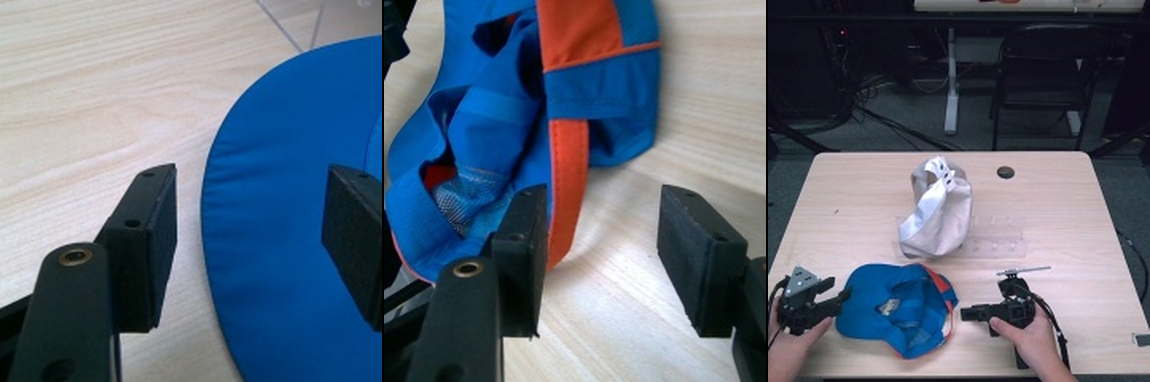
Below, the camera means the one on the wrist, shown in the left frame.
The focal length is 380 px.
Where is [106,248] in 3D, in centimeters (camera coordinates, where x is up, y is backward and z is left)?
(-1.2, -7.8, 1.7)

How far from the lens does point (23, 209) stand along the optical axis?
6.45 inches

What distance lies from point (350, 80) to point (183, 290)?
105 millimetres

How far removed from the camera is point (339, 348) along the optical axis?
12.6 cm

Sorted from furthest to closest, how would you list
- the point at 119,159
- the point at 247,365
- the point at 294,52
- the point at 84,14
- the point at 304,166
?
the point at 84,14
the point at 294,52
the point at 119,159
the point at 304,166
the point at 247,365

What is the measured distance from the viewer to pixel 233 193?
14.2cm

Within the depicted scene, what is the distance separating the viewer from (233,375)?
4.95 inches

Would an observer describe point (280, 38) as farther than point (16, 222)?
Yes

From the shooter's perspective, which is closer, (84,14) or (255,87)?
(255,87)

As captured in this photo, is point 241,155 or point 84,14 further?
point 84,14

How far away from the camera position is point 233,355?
127 mm

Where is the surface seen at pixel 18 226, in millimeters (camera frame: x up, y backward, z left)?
(-15, -160, 69)

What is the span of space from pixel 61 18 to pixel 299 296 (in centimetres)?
20.8

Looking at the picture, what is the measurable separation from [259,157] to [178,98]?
7.1 centimetres

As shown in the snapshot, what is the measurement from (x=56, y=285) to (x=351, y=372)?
0.106 m

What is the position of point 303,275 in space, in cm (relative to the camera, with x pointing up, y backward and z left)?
(-3.2, -13.8, -4.2)

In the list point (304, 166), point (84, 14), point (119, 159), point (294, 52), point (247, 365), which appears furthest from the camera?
point (84, 14)

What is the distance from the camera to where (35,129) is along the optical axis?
187 mm

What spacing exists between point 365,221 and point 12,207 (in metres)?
0.142

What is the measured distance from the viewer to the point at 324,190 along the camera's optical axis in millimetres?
147

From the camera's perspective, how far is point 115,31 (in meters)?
0.225

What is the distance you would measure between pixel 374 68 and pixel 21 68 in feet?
0.577

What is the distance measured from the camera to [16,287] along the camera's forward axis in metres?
0.146
